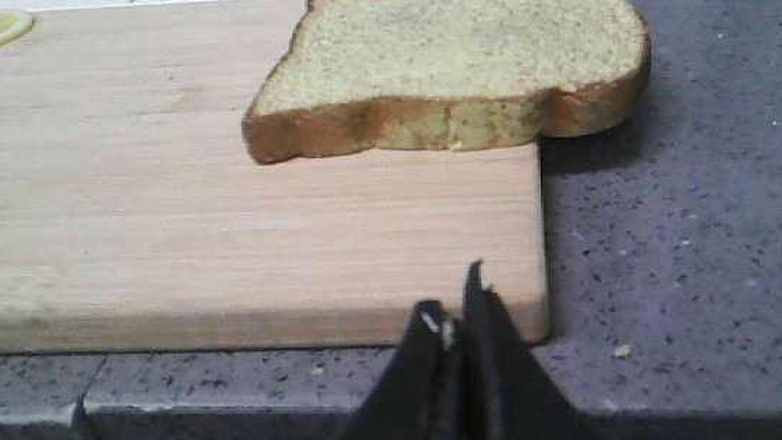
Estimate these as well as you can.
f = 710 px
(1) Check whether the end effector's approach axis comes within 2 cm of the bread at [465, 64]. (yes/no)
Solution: Yes.
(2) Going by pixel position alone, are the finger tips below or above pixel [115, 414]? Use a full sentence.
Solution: In the photo, the finger tips are above pixel [115, 414].
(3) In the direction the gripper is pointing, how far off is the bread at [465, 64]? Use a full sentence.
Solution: To be level with the bread at [465, 64], the gripper must still advance 16.3 cm.
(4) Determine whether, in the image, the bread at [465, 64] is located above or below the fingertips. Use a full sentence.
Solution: In the image, the bread at [465, 64] is above the fingertips.
